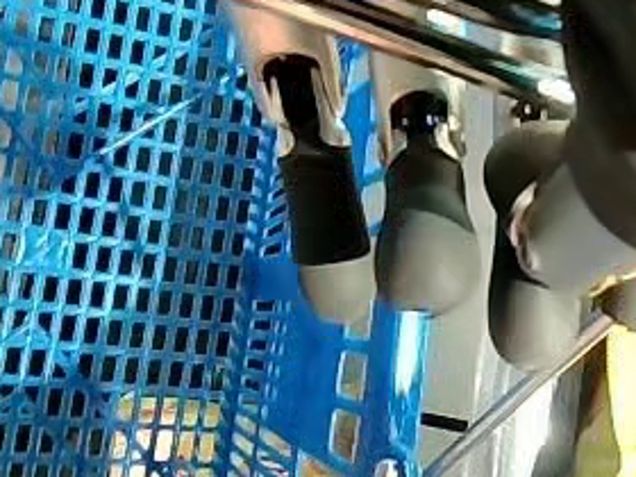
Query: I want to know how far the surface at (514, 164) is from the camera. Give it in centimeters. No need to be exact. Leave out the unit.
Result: 13
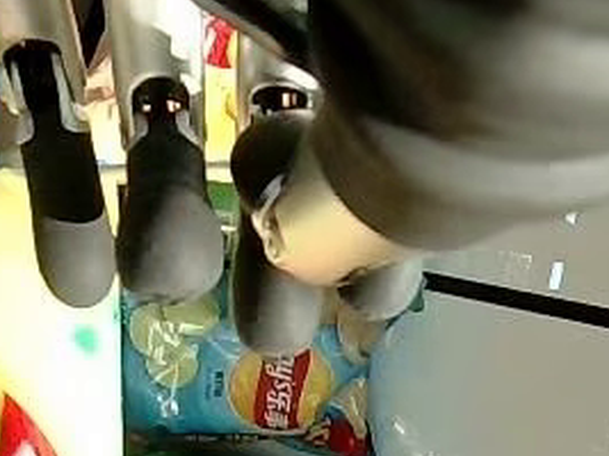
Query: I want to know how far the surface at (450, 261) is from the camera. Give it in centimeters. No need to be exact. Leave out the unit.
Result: 52
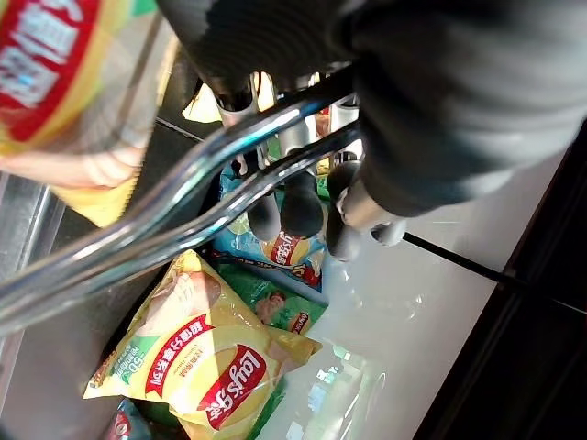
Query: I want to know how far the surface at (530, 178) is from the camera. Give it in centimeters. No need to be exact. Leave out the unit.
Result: 39
